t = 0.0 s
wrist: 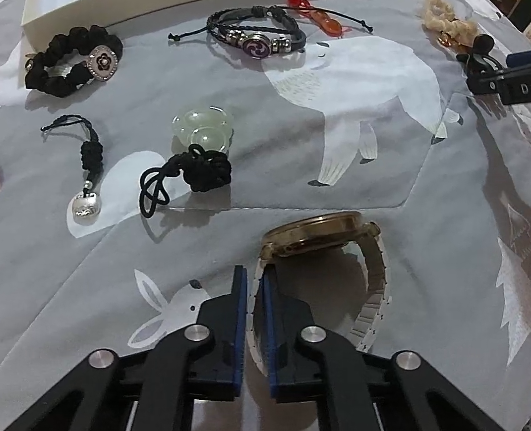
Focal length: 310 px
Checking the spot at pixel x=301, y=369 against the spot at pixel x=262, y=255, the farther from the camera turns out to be the spot at pixel x=262, y=255.
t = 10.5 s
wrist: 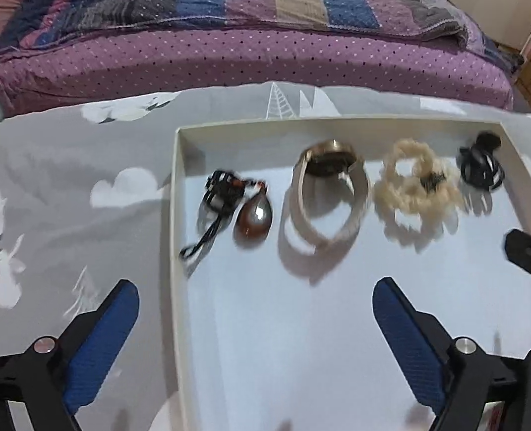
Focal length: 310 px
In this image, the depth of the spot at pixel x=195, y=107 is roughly 27 cm.
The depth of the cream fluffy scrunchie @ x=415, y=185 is 23 cm.
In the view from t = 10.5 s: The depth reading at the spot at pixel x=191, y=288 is 20 cm.
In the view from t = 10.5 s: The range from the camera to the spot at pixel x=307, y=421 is 16 cm.
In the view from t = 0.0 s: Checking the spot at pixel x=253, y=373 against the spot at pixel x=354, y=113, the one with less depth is the spot at pixel x=253, y=373.
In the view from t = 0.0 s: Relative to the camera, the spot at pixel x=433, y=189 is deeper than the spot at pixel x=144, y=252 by 3 cm.
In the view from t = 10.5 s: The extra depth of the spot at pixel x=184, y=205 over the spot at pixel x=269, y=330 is 4 cm.
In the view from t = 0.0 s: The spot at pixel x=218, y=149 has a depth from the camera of 15 cm.
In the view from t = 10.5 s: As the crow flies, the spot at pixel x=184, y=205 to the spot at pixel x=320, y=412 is 17 cm.
